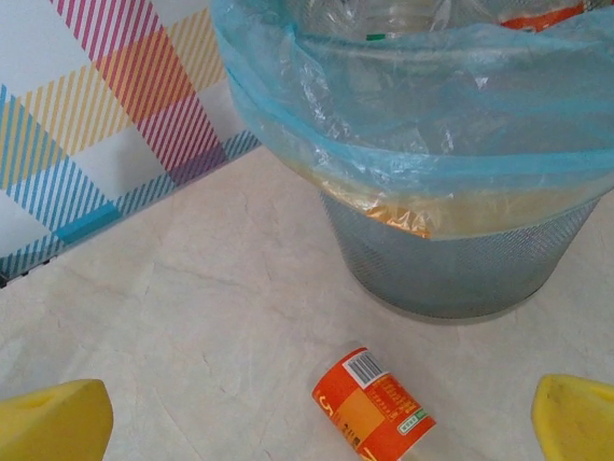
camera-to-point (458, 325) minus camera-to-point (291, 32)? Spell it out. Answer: nineteen centimetres
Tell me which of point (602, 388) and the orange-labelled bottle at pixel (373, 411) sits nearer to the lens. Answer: point (602, 388)
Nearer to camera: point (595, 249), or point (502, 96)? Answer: point (502, 96)
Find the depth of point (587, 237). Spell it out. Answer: forty centimetres
